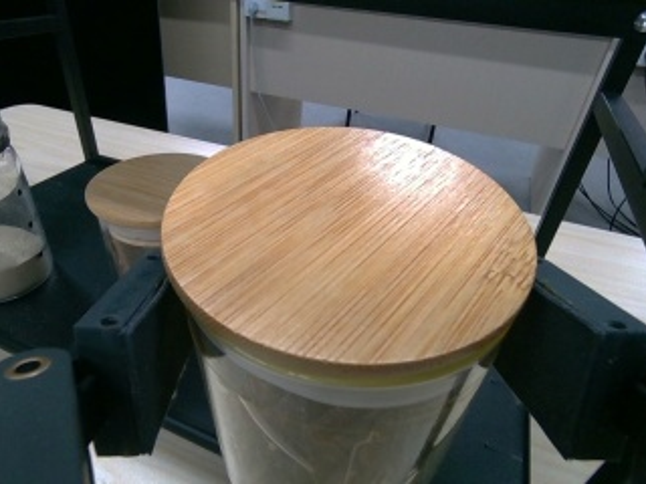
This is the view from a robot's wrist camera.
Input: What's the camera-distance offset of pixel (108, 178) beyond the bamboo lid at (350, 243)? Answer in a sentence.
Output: Pixel (108, 178) is farther by 0.14 m.
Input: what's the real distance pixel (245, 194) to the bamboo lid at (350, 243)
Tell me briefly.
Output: About 0.02 m apart.
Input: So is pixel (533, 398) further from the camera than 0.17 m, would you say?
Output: no
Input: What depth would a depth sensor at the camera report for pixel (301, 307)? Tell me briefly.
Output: Around 0.06 m.
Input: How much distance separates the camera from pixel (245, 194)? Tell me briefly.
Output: 0.07 m from the camera.
